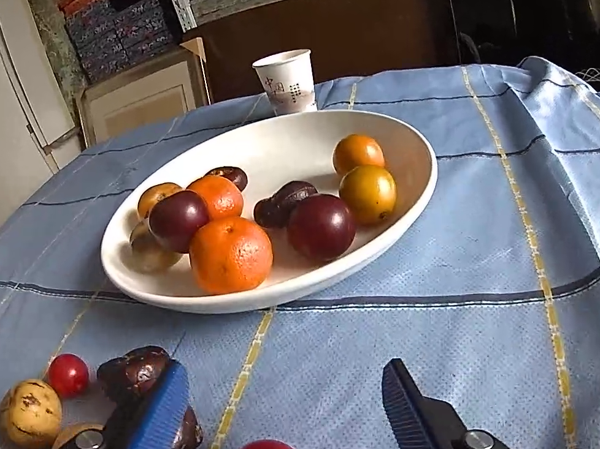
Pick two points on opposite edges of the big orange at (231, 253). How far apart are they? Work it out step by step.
Physical size ≈ 4.6 cm
Edge pixels: (190, 261), (272, 247)
Apparent size = √((272 - 190)² + (261 - 247)²) = 83 px
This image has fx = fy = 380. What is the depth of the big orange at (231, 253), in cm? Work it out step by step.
Distance from the camera = focal length × physical size / apparent size = 380 × 4.6 / 83 = 21.1 cm
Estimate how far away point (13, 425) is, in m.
0.158
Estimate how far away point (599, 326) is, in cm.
13.6
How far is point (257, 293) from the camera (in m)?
0.177
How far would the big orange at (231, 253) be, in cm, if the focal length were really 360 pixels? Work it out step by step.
Distance from the camera = focal length × physical size / apparent size = 360 × 4.6 / 83 = 20.0 cm
